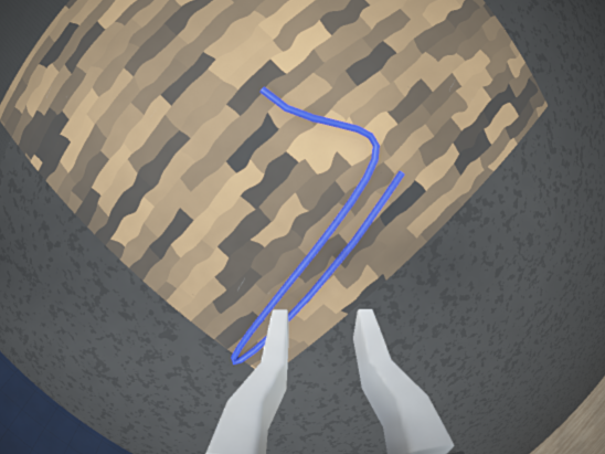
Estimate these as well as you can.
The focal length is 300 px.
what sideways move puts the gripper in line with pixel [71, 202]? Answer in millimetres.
198 left

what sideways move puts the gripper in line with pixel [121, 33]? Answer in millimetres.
146 left

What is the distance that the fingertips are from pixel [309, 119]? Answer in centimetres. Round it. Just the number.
14

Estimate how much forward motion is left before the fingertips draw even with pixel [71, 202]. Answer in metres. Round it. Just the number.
0.08

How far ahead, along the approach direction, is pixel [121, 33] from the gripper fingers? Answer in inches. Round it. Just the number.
4

